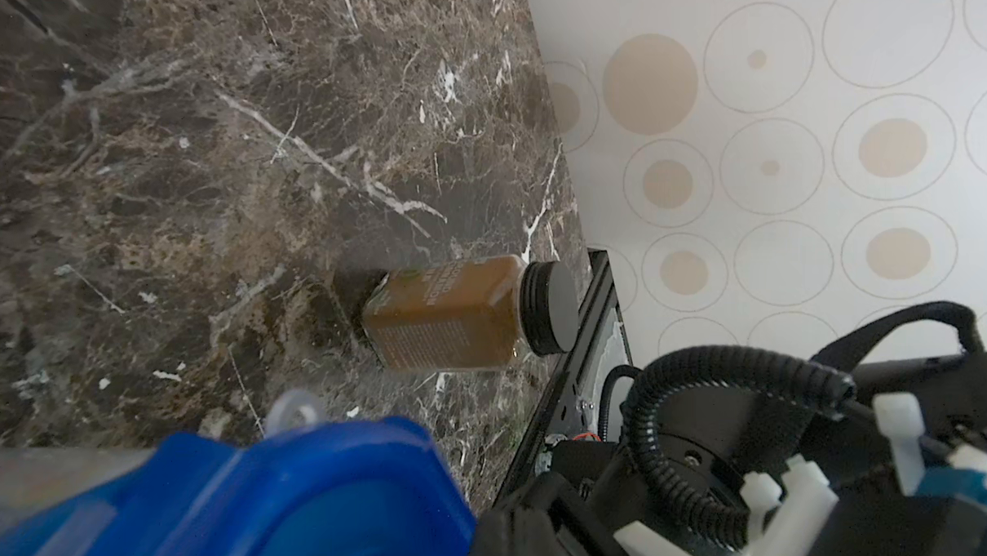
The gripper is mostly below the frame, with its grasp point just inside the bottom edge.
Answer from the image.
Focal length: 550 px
The brown jar near 462,315 is positioned to the gripper's left.
In the left-right direction, the dark lid near 550,304 is displaced from the claw by 20mm right.
Looking down the gripper's axis, the fingertips are behind the dark lid near 550,304 by 148mm.
Along where the gripper points, the separation between its tips and the brown jar near 462,315 is 156mm.
